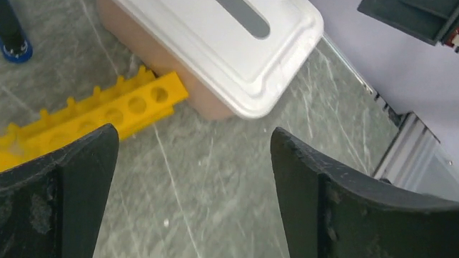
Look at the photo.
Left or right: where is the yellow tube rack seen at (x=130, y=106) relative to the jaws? The answer is left.
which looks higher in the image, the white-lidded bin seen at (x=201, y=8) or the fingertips In the image, the white-lidded bin seen at (x=201, y=8) appears higher than the fingertips.
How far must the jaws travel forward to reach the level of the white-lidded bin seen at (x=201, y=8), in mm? 237 millimeters more.
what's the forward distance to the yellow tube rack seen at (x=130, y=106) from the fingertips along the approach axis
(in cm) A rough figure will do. 15 centimeters in the pointing direction.
